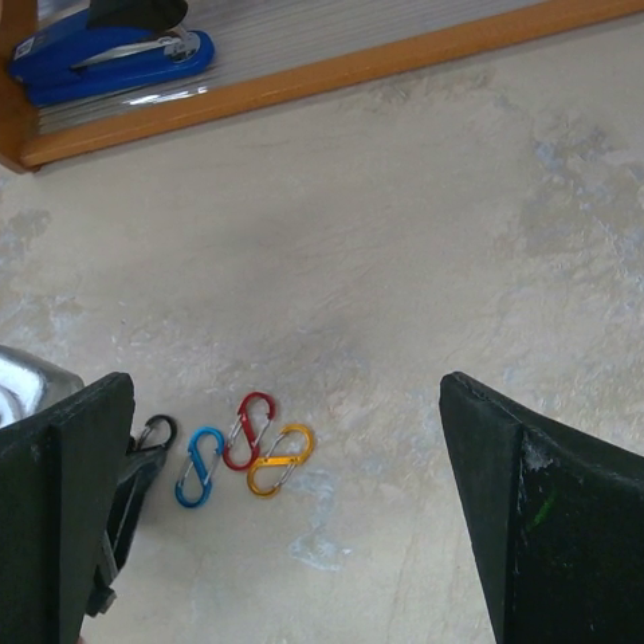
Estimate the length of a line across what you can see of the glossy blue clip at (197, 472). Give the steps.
Actual size ≈ 5.3 cm
Opposite edges: (186, 507), (212, 428)
Size in pixels = √((212 − 186)² + (507 − 428)²) = 83 px
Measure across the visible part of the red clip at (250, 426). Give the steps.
Actual size ≈ 5.1 cm
Opposite edges: (234, 470), (263, 393)
Size in pixels = √((263 − 234)² + (470 − 393)²) = 82 px
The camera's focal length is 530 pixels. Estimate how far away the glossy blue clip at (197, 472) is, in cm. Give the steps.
Depth = focal length × actual size ÷ size in pixels = 530 × 5.3 ÷ 83 = 33.8 cm
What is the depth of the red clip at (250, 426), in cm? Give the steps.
Depth = focal length × actual size ÷ size in pixels = 530 × 5.1 ÷ 82 = 33.0 cm
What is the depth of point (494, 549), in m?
0.111
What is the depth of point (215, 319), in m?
0.355
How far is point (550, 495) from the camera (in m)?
0.087
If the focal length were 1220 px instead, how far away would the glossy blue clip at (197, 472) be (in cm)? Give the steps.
Depth = focal length × actual size ÷ size in pixels = 1220 × 5.3 ÷ 83 = 77.9 cm
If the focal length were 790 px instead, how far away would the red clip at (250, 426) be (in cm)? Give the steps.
Depth = focal length × actual size ÷ size in pixels = 790 × 5.1 ÷ 82 = 49.1 cm
